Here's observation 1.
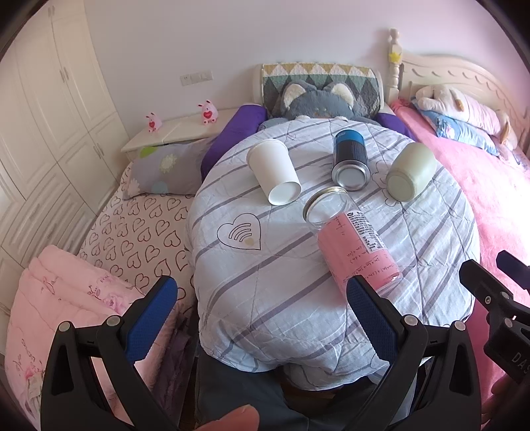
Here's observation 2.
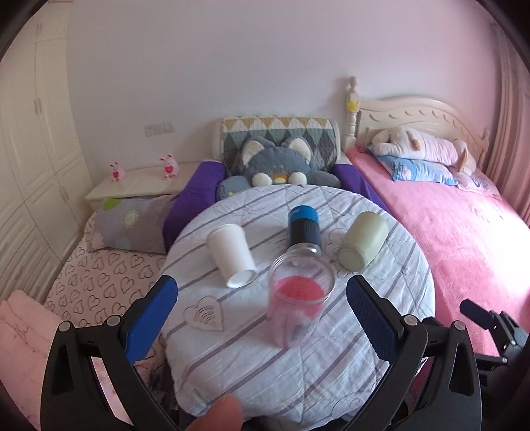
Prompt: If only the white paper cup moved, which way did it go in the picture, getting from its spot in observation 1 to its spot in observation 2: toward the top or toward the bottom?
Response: toward the bottom

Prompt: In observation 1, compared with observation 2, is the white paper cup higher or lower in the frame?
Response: higher

